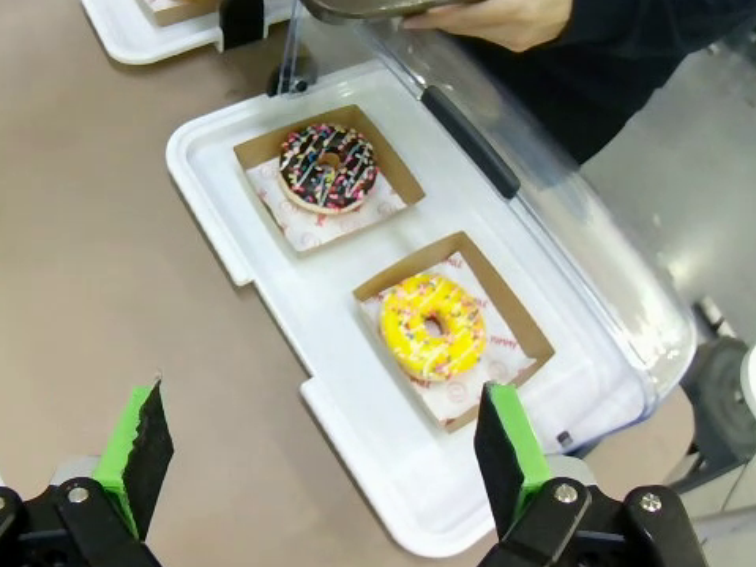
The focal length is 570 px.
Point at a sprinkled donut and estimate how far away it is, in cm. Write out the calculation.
Pixel: (329, 171)
Edges: (280, 168), (376, 168)
Size in the image = 376 - 280 = 96 px
Actual size: about 9.0 cm
Depth = focal length * actual size / size in the image = 570 * 9.0 / 96 = 53.4 cm
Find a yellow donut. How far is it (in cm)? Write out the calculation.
Pixel: (426, 297)
Edges: (409, 278), (457, 373)
Size in the image = sqrt((457 - 409)^2 + (373 - 278)^2) = 106 px
Actual size: about 8.9 cm
Depth = focal length * actual size / size in the image = 570 * 8.9 / 106 = 47.9 cm
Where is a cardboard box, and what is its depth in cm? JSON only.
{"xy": [163, 10], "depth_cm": 62.5}
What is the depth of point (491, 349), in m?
0.480
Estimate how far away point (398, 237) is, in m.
0.533
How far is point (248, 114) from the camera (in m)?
0.562
